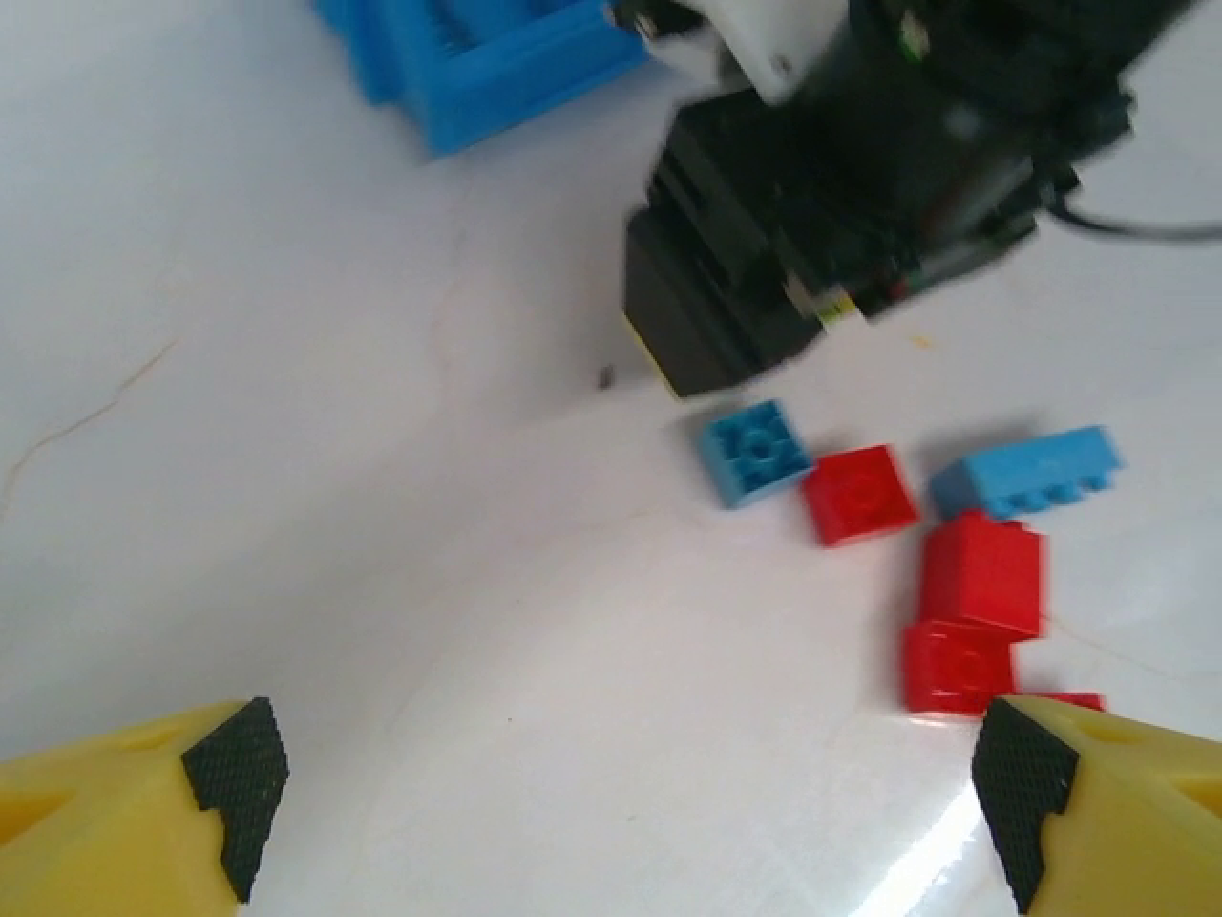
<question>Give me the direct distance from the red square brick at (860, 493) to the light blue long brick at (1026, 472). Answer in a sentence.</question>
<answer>I get 6.4 cm.</answer>
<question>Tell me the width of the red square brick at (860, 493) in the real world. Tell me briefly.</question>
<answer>Around 3.7 cm across.</answer>
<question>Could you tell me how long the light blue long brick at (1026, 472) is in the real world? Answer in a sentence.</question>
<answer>I'd guess 7.1 cm.</answer>
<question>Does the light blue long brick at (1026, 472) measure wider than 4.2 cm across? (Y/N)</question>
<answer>N</answer>
